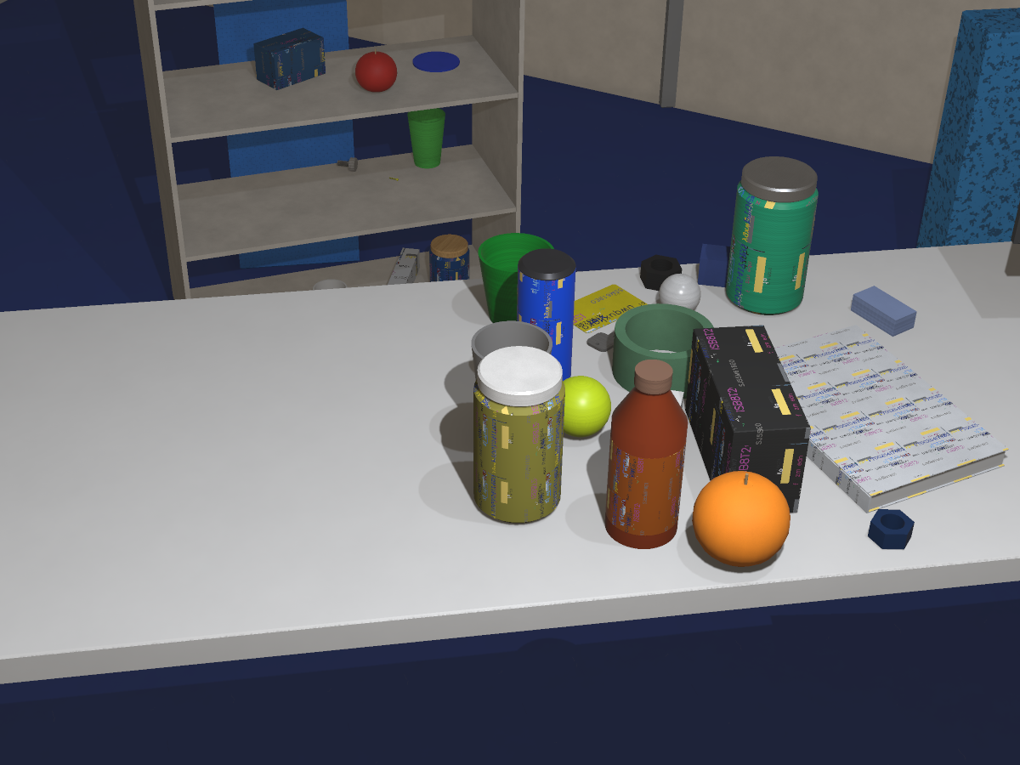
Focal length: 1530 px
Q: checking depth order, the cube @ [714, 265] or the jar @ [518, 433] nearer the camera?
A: The jar
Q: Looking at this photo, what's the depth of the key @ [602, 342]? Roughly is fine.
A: Approximately 1.5 m
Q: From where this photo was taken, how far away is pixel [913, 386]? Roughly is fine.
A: Approximately 1.4 m
